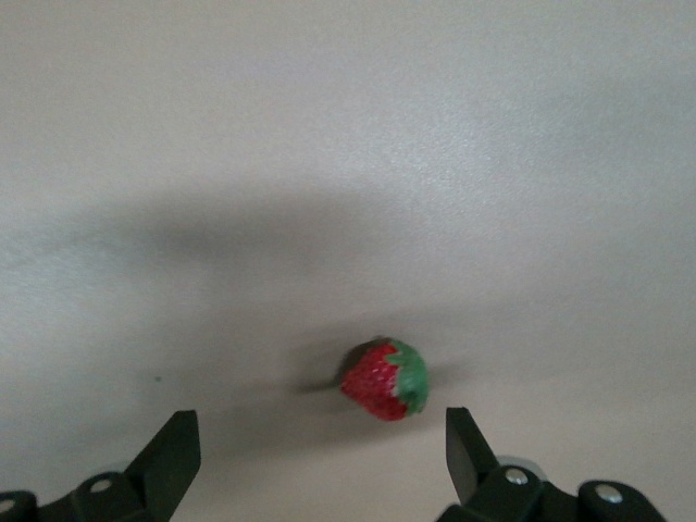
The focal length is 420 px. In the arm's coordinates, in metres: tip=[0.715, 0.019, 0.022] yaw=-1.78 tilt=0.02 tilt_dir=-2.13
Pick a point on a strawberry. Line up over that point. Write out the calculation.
Strawberry: at (387, 381)
Spot straight below the gripper: (325, 387)
Gap right in the image ≈ 0.027 m
Gap up in the image ≈ 0.010 m
Image right, in the arm's axes = (cos(yaw), sin(yaw)) = (cos(-1.78), sin(-1.78)) = (-0.208, -0.978)
Image up, in the arm's axes = (-sin(yaw), cos(yaw)) = (0.978, -0.208)
Move = gap right × image right + gap up × image up = 0.027 × (-0.208, -0.978) + 0.010 × (0.978, -0.208) = (0.004, -0.028) m
Goal = tip + move = (0.715, 0.019) + (0.004, -0.028) = (0.719, -0.009) m
Distance to move = √(0.004² + (-0.028)²) = 0.028 m
Lined up before the move (within 0.02 m)? 0.028 ≥ 0.02, so no
